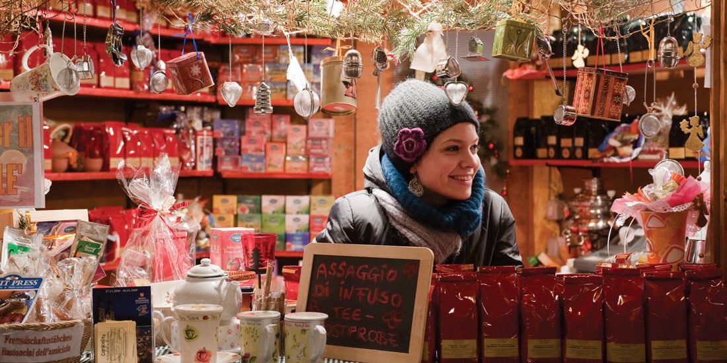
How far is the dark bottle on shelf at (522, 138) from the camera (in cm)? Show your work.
Endpoints: (523, 117), (523, 158)
Real size ~ 27.9 cm
Size in the image = 158 - 117 = 41 px
Focal length ~ 670 px
Depth = focal length * real size / size in the image = 670 * 27.9 / 41 = 455.9 cm
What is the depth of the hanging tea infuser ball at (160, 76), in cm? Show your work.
Endpoints: (163, 61), (155, 93)
Real size ~ 8.5 cm
Size in the image = sqrt((163 - 155)**2 + (93 - 61)**2) = 33 px
Depth = focal length * real size / size in the image = 670 * 8.5 / 33 = 172.6 cm
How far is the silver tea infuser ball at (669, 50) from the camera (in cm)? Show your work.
Endpoints: (668, 35), (668, 68)
Real size ~ 7.6 cm
Size in the image = 68 - 35 = 33 px
Depth = focal length * real size / size in the image = 670 * 7.6 / 33 = 154.3 cm
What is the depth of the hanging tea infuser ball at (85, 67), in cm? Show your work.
Endpoints: (84, 55), (84, 80)
Real size ~ 5.9 cm
Size in the image = 80 - 55 = 25 px
Depth = focal length * real size / size in the image = 670 * 5.9 / 25 = 158.1 cm
